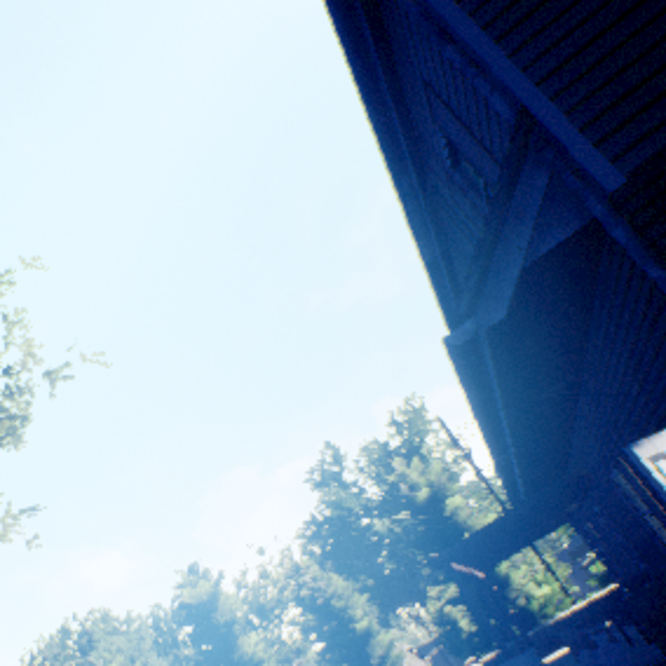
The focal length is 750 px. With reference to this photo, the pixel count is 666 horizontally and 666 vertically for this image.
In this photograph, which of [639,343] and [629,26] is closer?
[629,26]

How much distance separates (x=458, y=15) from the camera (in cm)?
673

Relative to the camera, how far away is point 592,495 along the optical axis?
16.5 metres

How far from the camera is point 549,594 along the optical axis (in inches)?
1186

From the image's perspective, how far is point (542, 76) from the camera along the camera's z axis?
6.38m

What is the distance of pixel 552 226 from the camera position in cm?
620

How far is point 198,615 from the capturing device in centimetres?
3167

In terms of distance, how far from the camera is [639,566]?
55.3 ft

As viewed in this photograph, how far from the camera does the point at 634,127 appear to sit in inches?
239

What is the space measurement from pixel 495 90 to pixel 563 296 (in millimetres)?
1851

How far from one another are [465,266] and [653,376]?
17.7 ft

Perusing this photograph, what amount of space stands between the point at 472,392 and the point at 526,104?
233cm

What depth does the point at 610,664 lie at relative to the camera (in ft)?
7.20

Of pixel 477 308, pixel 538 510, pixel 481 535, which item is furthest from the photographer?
pixel 538 510

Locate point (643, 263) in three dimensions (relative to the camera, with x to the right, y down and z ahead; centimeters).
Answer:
(205, -38, 580)

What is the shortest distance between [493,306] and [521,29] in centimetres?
209

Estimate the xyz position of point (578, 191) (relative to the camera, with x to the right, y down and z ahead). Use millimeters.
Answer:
(1664, -907, 6088)

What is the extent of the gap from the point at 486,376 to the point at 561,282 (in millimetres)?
939

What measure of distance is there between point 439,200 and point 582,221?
17.5 feet

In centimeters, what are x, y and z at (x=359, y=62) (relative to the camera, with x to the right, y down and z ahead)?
(17, -260, 854)

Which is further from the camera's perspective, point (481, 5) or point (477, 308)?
point (481, 5)

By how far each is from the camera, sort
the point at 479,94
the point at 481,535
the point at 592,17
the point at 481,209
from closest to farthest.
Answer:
the point at 592,17
the point at 479,94
the point at 481,209
the point at 481,535

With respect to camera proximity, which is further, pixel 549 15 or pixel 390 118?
pixel 390 118
